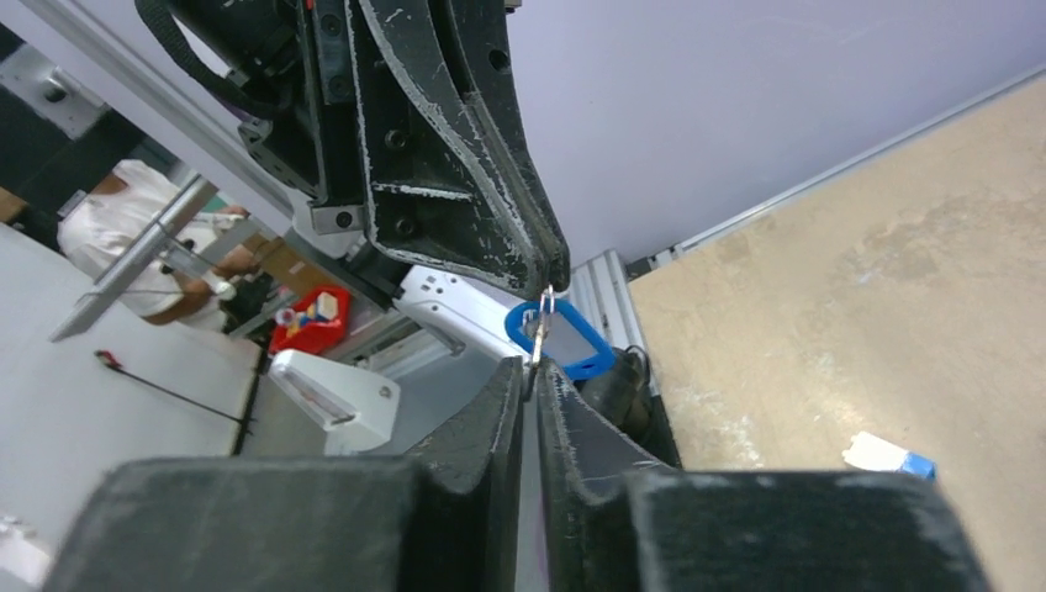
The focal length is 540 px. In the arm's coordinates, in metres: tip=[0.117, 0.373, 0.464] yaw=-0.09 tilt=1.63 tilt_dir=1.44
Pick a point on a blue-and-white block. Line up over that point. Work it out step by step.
Blue-and-white block: at (873, 455)
Spot straight below the gripper: below the image
Error right in the image ≈ 0.098 m
Error up in the image ≈ 0.153 m
Image right, in the arm's axes = (cos(yaw), sin(yaw)) = (cos(-0.09), sin(-0.09)) = (0.996, -0.090)
Image up, in the arm's axes = (-sin(yaw), cos(yaw)) = (0.090, 0.996)
Move = error right * image right + error up * image up = 0.098 * (0.996, -0.090) + 0.153 * (0.090, 0.996) = (0.111, 0.144) m
New position = tip + move = (0.117, 0.373) + (0.111, 0.144) = (0.228, 0.517) m
Distance to move = sqrt(0.111^2 + 0.144^2) = 0.182 m
Already lined up (within 0.02 m)? 0.182 >= 0.02, so no
